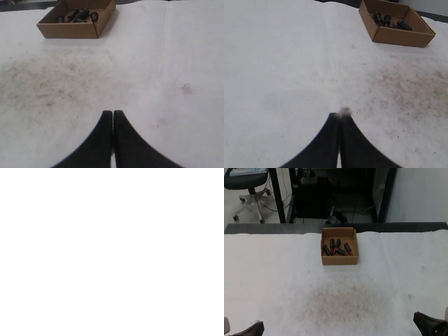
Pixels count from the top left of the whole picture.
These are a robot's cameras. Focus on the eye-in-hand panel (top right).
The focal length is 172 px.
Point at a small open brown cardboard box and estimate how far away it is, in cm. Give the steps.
Location: (398, 36)
Edges: (361, 18), (429, 26)
Size in pixels = sqrt((429 - 361)^2 + (26 - 18)^2) = 68 px
Real size: about 17.7 cm
Distance from the camera = focal length * real size / size in pixels = 172 * 17.7 / 68 = 44.8 cm
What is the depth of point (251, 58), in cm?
28.1
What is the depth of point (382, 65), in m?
0.357
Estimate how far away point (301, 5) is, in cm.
44.6
